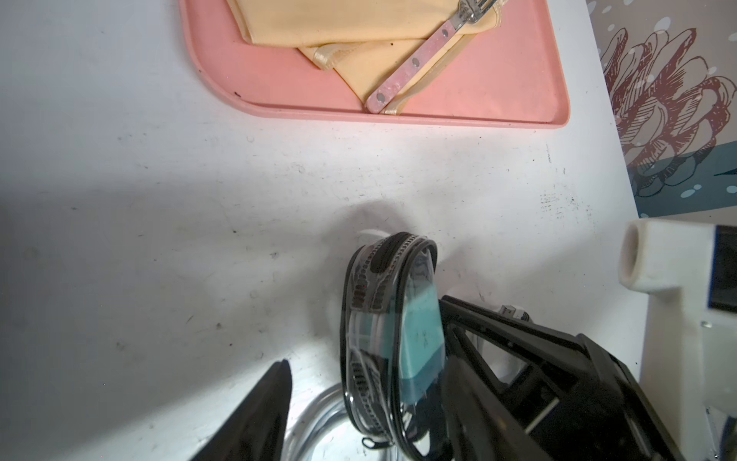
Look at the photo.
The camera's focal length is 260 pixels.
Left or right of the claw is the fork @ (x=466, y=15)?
Right.
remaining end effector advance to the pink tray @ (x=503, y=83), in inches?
About 9.3 in.
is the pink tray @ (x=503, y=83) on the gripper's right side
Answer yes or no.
Yes.
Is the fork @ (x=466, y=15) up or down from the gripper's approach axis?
Up.
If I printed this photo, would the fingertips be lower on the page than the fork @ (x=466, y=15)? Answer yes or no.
Yes.
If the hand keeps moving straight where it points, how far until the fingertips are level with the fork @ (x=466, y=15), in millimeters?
About 228 mm.
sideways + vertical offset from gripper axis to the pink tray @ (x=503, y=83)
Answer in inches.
Right by 5.5 in / up by 3.5 in.
